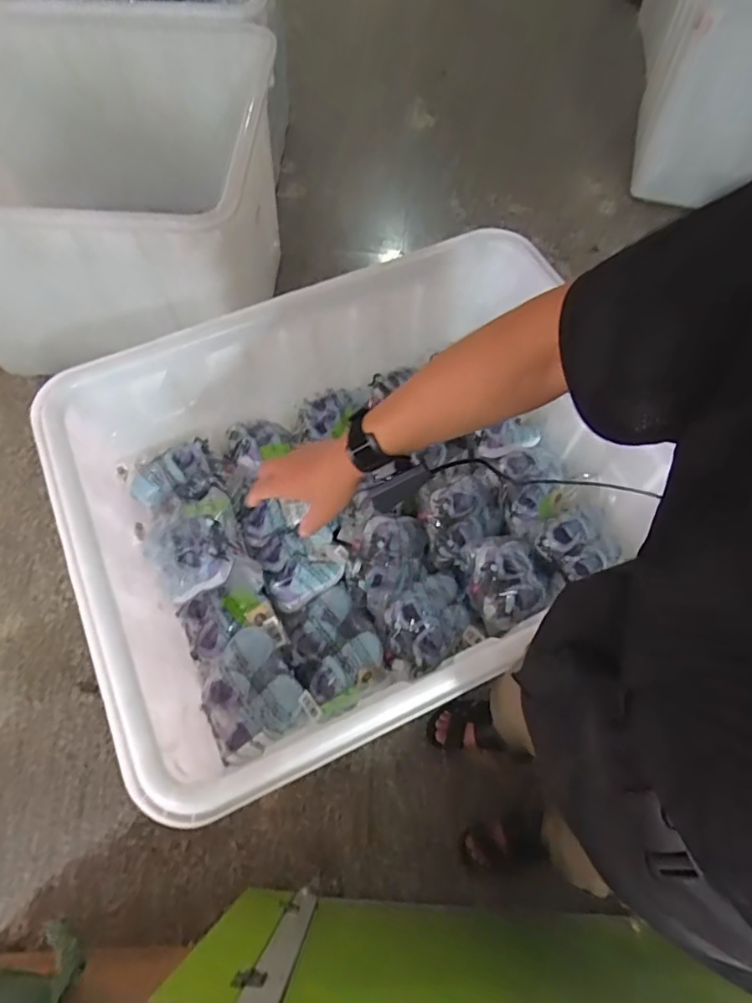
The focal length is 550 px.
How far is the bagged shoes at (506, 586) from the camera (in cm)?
102.8
